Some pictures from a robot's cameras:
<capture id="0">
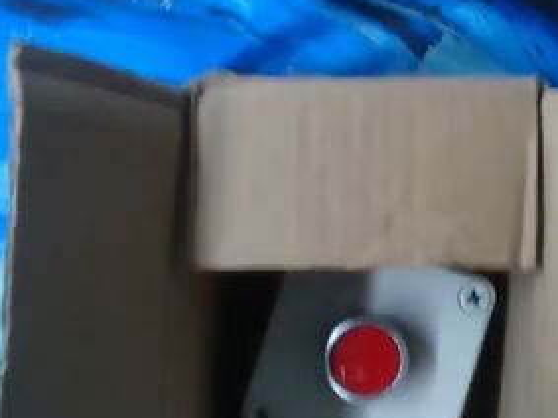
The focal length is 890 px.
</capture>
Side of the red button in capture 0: right.
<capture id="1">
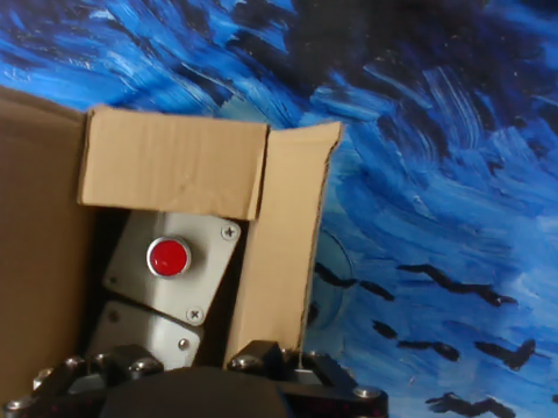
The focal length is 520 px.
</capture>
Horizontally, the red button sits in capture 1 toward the left.
